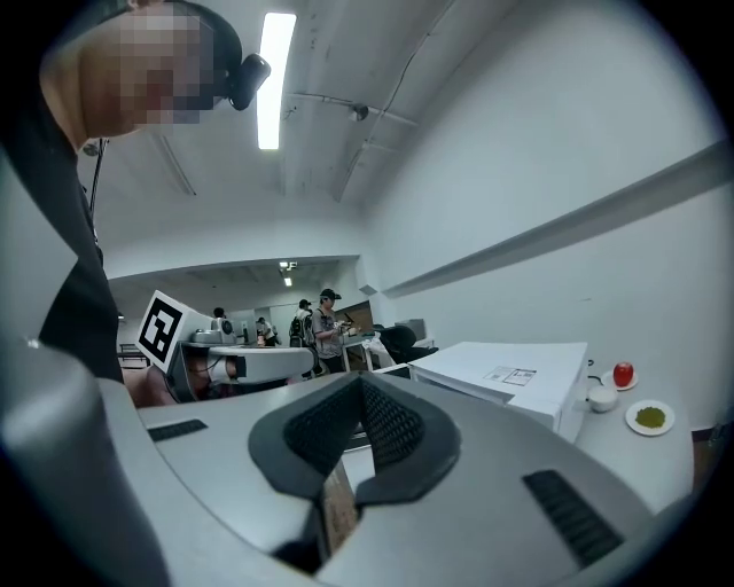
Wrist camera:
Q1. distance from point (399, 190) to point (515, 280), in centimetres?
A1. Approx. 164.9cm

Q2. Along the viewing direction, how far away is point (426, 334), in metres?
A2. Approx. 2.084m

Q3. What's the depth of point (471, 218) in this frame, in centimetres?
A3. Approx. 119.9cm

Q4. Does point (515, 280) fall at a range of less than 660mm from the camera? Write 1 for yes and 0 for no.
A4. 0

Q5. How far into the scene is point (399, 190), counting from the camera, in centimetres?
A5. Approx. 199.0cm

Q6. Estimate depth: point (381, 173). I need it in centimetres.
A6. Approx. 229.5cm

